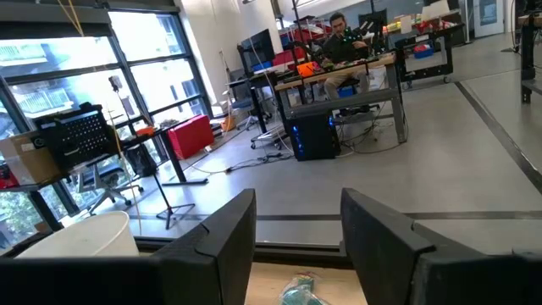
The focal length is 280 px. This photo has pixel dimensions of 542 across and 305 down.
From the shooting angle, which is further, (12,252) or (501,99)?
(501,99)

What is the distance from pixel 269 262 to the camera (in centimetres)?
37.9

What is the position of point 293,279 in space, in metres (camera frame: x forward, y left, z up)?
(0.339, -0.021, -0.156)

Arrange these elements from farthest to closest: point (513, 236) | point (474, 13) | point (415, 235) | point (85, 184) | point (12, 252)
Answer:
1. point (474, 13)
2. point (85, 184)
3. point (513, 236)
4. point (12, 252)
5. point (415, 235)

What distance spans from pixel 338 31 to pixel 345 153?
1.321 metres

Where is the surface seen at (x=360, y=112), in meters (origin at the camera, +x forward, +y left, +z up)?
(3.502, -1.066, 0.519)

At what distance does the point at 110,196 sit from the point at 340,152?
2.842 metres

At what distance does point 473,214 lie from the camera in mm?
1644

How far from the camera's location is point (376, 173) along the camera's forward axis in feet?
8.129

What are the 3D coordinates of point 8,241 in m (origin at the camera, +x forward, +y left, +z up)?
(2.898, 2.861, -0.937)

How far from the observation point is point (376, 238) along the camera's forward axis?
76 millimetres

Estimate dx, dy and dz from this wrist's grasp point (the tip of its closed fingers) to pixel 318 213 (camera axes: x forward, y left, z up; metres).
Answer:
(2.005, -0.307, -0.451)

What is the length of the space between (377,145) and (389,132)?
0.353 m

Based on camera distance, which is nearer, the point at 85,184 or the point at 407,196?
the point at 407,196

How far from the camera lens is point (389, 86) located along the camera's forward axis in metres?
2.854

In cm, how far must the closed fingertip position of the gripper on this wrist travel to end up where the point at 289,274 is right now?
27.5

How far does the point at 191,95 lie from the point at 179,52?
807 millimetres

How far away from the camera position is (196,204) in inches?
112.70

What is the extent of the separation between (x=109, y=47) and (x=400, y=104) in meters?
4.202

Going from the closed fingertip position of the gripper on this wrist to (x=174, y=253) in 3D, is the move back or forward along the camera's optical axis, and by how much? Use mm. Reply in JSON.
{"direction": "back", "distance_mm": 51}

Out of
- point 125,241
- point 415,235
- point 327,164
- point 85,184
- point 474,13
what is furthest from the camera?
point 474,13

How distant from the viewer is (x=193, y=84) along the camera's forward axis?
543.4 cm

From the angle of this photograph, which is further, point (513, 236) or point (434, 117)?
point (434, 117)

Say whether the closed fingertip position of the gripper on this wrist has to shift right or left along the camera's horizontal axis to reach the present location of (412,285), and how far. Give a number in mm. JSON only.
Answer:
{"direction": "right", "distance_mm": 20}

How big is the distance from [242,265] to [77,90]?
4710 millimetres

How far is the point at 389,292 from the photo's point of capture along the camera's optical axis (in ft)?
0.230

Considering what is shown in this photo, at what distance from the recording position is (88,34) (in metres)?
3.637
